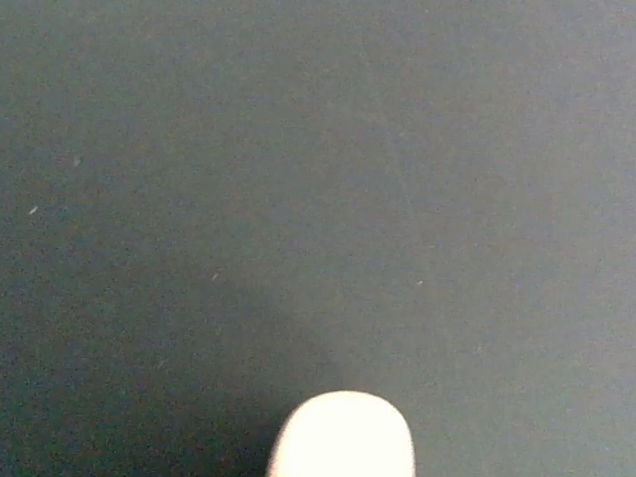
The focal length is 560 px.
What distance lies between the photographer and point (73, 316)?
3.57 inches

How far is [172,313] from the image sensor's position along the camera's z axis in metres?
0.10

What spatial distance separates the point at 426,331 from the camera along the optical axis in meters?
0.14

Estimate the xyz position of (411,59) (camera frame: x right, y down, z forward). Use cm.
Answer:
(2.6, -5.0, 15.3)

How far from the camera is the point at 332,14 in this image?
0.14 m

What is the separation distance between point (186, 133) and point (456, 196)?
80mm

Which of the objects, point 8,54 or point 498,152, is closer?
point 8,54

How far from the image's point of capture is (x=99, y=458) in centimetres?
9.1

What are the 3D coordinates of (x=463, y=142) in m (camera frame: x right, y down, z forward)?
(0.043, -0.029, 0.161)

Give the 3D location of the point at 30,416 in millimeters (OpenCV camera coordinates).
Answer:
(-42, 26, 86)

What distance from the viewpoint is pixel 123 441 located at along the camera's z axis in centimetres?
9.3

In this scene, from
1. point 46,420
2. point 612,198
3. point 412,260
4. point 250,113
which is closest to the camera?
point 46,420

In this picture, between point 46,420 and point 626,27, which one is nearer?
point 46,420

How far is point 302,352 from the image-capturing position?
0.12 metres

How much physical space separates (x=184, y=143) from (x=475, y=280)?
88 mm

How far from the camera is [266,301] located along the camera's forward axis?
0.11 metres

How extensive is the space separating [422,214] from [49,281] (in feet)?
0.29

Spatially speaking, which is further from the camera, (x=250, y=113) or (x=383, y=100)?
(x=383, y=100)

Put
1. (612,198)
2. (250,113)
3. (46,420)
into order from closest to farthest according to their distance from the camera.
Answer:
(46,420) → (250,113) → (612,198)

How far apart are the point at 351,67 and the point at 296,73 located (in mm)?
18

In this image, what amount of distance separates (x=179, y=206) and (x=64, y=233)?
2.0 cm

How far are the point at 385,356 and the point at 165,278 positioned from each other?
55mm

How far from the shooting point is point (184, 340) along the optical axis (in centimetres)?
10.1
